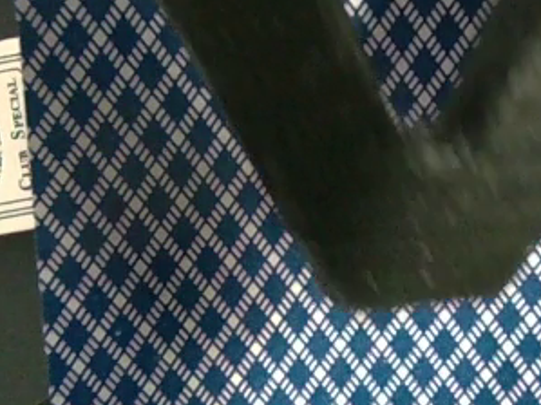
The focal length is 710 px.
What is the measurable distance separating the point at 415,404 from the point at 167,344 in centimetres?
2.5

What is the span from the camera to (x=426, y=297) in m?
0.056

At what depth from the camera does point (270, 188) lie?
0.050 metres

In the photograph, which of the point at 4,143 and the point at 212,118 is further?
the point at 4,143

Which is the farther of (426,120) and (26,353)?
(26,353)

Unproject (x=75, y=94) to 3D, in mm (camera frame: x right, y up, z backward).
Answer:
(-18, 10, -66)

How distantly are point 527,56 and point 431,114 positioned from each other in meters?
0.022

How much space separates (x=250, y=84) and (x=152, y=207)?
27 mm

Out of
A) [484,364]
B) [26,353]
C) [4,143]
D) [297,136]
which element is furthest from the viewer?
[26,353]

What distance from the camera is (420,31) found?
6.5 cm

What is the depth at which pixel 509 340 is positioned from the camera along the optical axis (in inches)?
2.63

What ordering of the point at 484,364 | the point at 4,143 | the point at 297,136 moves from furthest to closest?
1. the point at 4,143
2. the point at 484,364
3. the point at 297,136

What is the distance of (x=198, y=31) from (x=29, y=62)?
29 millimetres

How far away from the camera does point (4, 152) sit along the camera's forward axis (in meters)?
0.248

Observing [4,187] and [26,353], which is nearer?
[4,187]

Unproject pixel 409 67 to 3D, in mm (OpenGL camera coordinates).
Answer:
(13, 13, -65)

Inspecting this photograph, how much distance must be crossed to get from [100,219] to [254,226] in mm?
14

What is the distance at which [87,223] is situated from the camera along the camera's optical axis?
6.9 centimetres

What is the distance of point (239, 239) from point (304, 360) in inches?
0.53

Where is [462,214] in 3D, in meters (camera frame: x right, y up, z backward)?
(0.014, -0.001, -0.051)

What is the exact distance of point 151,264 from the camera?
0.227 feet

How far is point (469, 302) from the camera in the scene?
67mm

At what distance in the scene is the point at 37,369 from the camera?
0.270 metres
